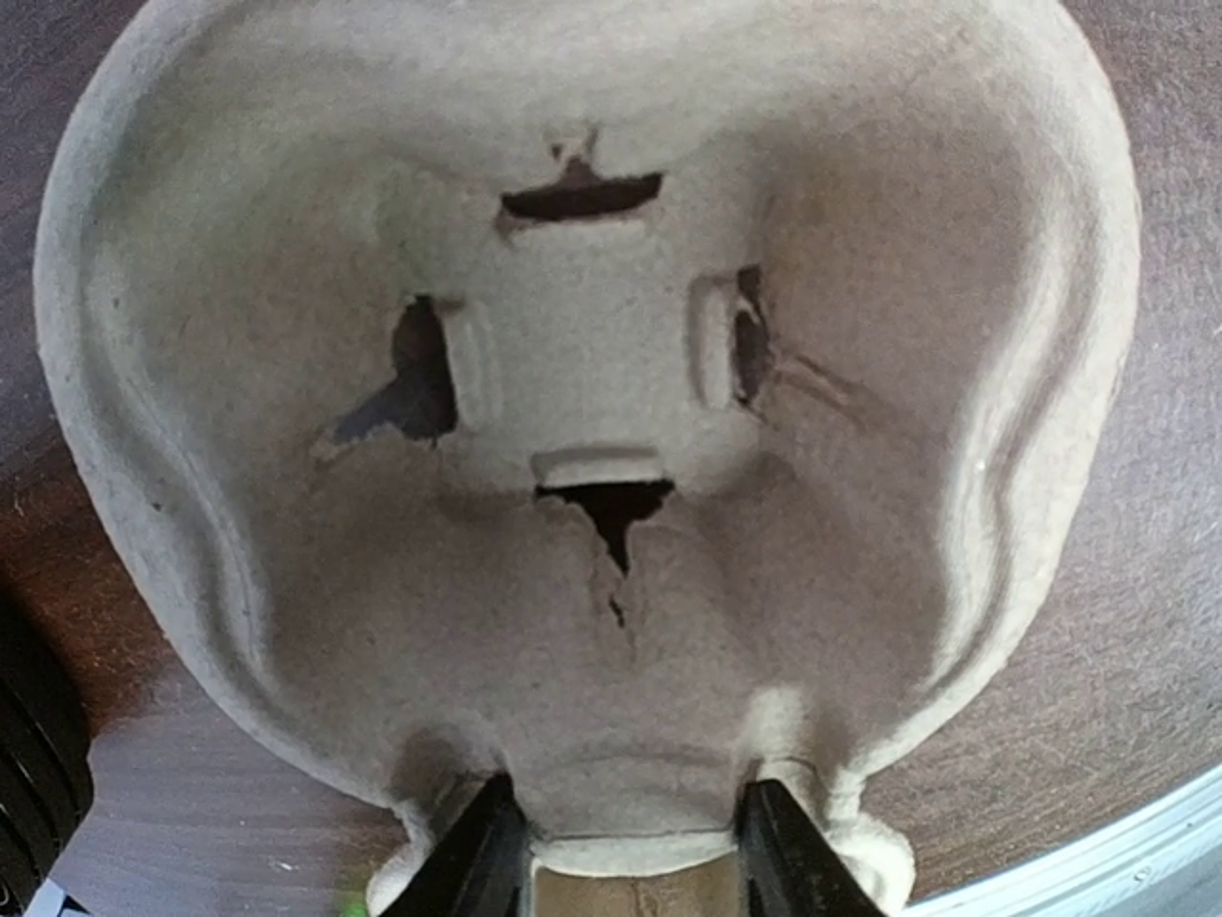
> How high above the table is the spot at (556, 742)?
1.4in
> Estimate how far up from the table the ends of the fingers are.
1.2in
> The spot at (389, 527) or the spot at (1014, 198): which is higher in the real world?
the spot at (1014, 198)
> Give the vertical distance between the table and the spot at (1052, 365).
1.6in
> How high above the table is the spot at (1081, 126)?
1.7in
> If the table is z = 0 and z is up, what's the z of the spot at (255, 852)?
0.0in
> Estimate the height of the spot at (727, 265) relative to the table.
0.0in
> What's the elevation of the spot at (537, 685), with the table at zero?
1.1in
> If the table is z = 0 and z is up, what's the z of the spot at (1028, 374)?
1.6in
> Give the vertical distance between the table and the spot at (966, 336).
1.5in
